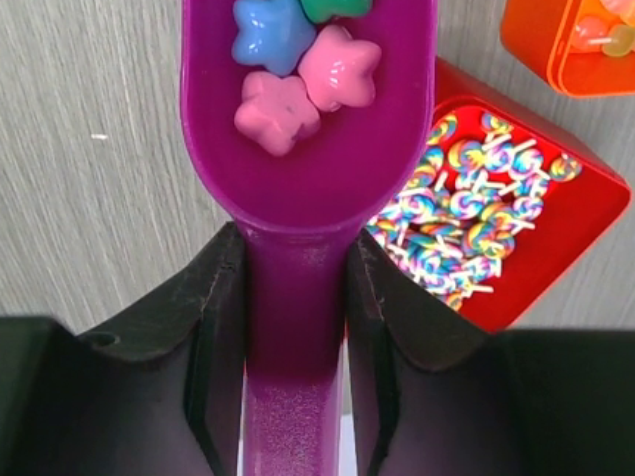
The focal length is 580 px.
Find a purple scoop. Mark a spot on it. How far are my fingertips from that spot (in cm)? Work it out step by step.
Where the fingertips would meet: pixel (299, 235), depth ~ 14.9 cm
Purple scoop: pixel (302, 204), depth ~ 12.2 cm
Forward = object depth - fingertip depth = 12.2 - 14.9 = -2.7 cm
Right of the fingertips ~ 0.1 cm
Down from the fingertips ~ -1.0 cm
Distance = sqrt(forward**2 + right**2 + down**2) = sqrt((-2.7)**2 + 0.1**2 + (-1.0)**2) = 2.9 cm
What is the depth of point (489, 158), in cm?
39.7
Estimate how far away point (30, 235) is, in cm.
34.9
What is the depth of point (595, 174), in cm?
41.2
